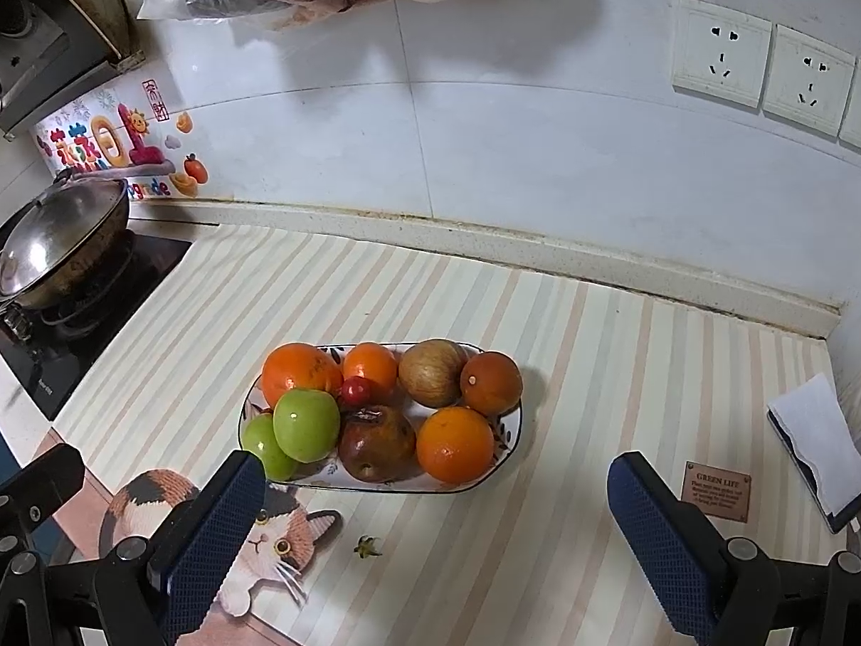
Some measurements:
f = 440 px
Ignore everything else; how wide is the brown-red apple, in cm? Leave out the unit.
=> 6.3
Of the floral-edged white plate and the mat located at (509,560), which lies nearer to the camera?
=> mat
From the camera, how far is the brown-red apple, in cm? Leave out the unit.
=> 33.6
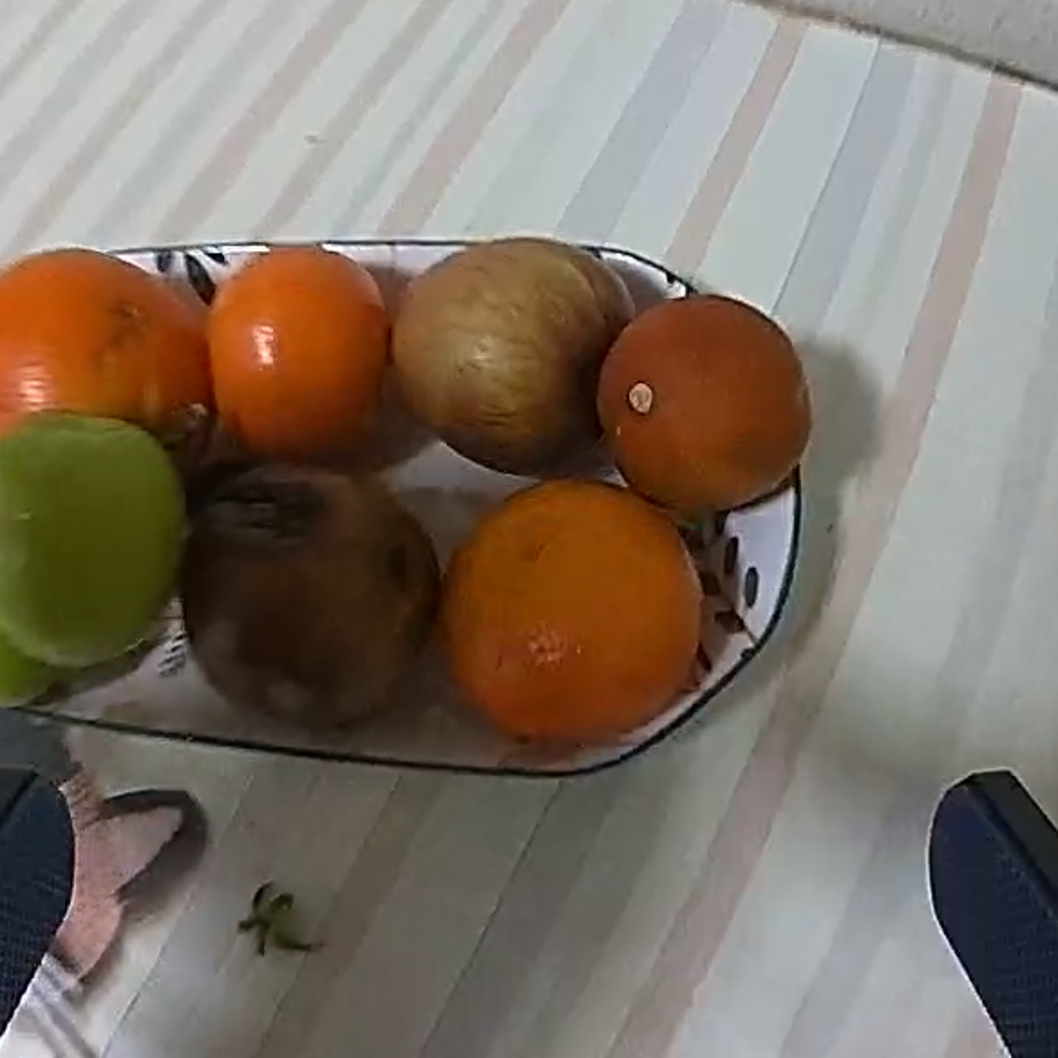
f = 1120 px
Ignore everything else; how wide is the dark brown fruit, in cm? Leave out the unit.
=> 6.2
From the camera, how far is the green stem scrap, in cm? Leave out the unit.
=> 28.7
